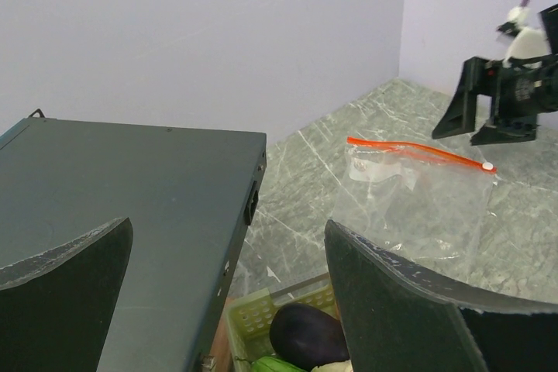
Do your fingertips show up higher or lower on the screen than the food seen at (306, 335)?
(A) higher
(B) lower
(A)
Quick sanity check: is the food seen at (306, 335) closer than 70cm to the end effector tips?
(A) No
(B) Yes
(B)
